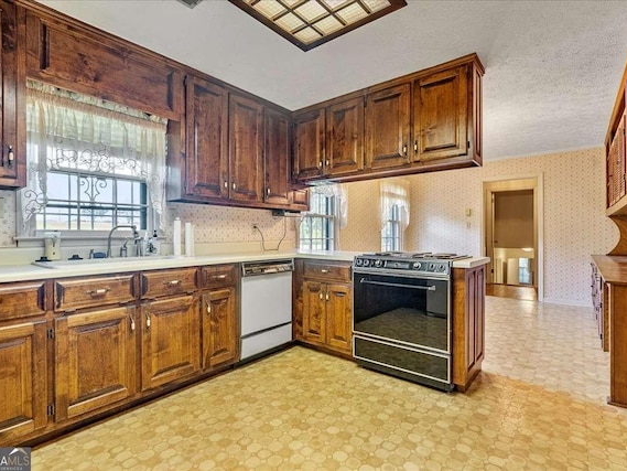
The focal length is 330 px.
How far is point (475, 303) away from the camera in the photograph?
252cm

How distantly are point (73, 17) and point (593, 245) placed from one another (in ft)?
21.2

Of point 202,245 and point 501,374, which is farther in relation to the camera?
point 202,245

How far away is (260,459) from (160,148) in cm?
227

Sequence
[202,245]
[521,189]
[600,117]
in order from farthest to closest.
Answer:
[521,189] → [600,117] → [202,245]

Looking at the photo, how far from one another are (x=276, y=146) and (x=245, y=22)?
4.73ft

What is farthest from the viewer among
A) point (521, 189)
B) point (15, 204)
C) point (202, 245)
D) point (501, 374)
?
point (521, 189)

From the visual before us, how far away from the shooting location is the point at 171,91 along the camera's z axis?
253 cm

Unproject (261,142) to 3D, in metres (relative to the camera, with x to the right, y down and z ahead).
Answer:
(-0.51, -0.91, 3.26)

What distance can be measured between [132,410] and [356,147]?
8.65 ft

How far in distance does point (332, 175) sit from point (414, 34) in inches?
55.2

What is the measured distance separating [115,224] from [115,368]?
1.15 meters

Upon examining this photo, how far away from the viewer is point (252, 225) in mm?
3583

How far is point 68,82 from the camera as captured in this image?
2041 mm

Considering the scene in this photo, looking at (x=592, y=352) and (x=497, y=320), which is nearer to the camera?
(x=592, y=352)

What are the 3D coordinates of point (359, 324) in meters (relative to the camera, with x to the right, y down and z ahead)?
(0.39, 0.74, 2.77)

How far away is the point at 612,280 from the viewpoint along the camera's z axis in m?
2.14

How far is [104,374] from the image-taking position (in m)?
1.94

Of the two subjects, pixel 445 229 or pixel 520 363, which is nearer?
pixel 520 363

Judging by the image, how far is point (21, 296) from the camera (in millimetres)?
1644

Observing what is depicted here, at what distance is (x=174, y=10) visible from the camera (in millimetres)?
1890

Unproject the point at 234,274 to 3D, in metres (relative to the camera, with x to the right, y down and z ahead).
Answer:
(-0.64, 0.31, 2.67)

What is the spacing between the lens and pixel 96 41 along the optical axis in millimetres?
2121
